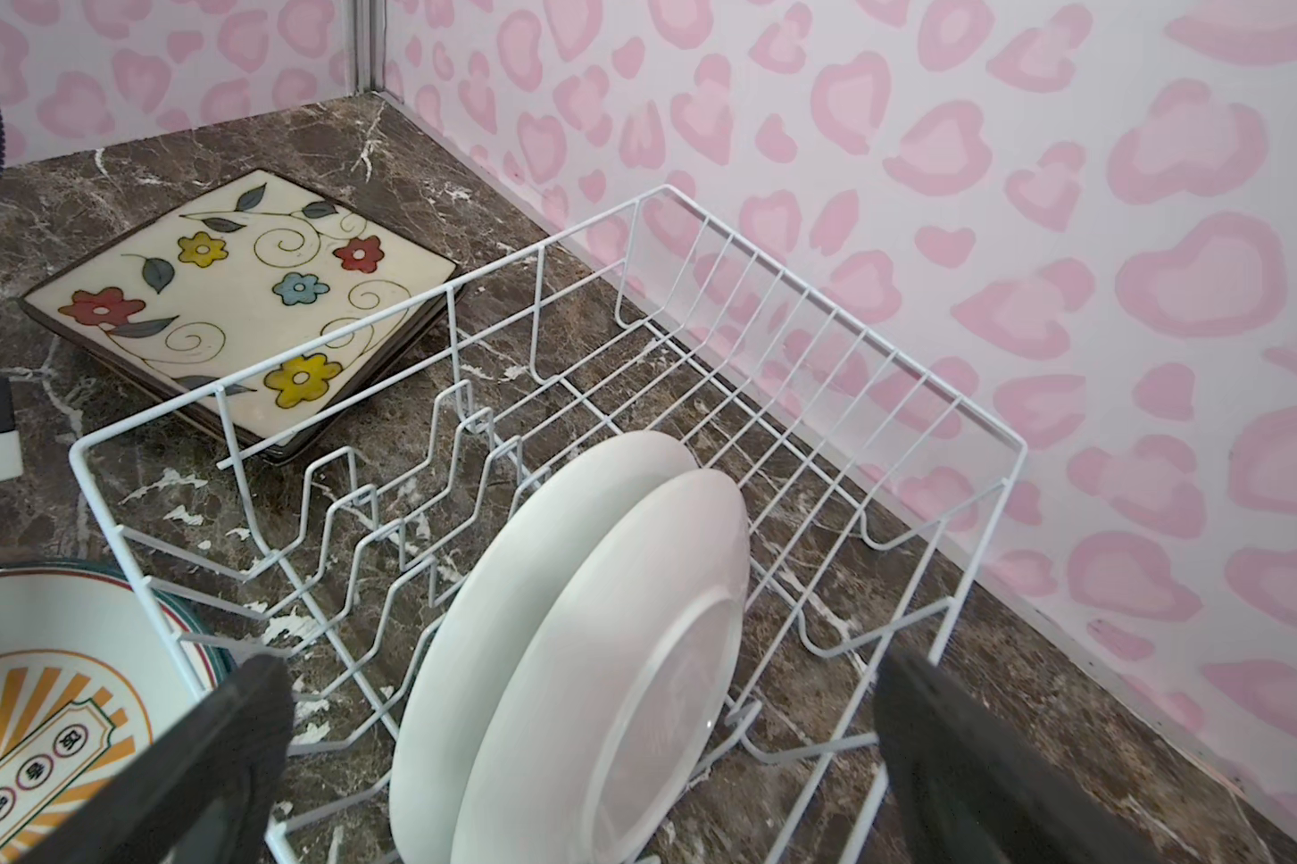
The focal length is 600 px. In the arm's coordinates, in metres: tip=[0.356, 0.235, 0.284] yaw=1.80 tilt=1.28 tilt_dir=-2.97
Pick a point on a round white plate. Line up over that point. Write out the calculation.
Round white plate: pixel (517, 580)
Going straight down, the gripper lands at: (482, 855)
Error right in the picture ~ -0.001 m
Error up in the picture ~ 0.065 m
Picture right, in the arm's axes = (cos(yaw), sin(yaw)) = (cos(1.80), sin(1.80)) = (-0.227, 0.974)
Picture up, in the arm's axes = (-sin(yaw), cos(yaw)) = (-0.974, -0.227)
Move = error right * picture right + error up * picture up = -0.001 * (-0.227, 0.974) + 0.065 * (-0.974, -0.227) = (-0.063, -0.016) m
New position = tip + move = (0.356, 0.235) + (-0.063, -0.016) = (0.293, 0.219) m
Length of the move = sqrt((-0.063)**2 + (-0.016)**2) = 0.065 m
Lined up before moving (within 0.02 m)? 0.065 >= 0.02, so no
